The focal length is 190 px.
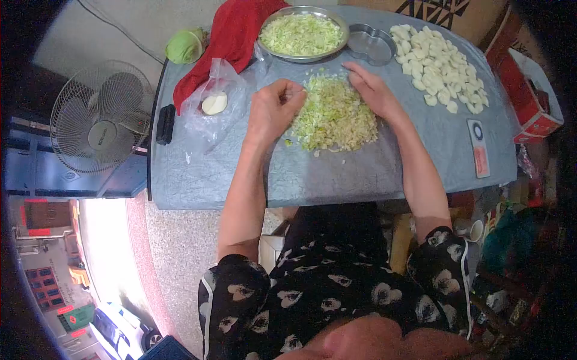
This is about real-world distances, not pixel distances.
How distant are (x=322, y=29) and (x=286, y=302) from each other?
1.866ft

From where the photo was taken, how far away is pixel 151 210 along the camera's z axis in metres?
1.219

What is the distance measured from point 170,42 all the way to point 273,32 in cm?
28.5

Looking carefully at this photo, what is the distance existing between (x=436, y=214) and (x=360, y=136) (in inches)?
8.55

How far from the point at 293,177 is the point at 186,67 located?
467mm

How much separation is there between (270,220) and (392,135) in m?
0.888

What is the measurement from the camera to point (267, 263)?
645mm

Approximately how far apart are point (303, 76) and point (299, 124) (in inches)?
4.86

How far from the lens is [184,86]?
1.157ft

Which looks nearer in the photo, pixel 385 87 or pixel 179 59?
pixel 385 87

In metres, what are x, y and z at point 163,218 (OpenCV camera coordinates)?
(-0.999, 0.313, 1.199)

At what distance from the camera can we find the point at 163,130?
0.393 metres

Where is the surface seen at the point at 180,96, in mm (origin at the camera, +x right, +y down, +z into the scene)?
(-261, -198, 356)

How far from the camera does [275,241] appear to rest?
2.166 feet

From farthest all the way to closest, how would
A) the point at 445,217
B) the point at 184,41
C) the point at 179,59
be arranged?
the point at 179,59 → the point at 184,41 → the point at 445,217

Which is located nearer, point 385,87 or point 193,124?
point 385,87

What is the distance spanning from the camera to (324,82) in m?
0.347

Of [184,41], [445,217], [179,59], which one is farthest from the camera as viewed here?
[179,59]

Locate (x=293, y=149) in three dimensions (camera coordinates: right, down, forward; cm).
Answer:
(1.0, -5.9, 36.3)

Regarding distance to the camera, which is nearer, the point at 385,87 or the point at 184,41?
the point at 385,87

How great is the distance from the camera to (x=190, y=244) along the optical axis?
46.51 inches

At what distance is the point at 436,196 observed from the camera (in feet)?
0.861

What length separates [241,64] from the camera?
1.186 feet
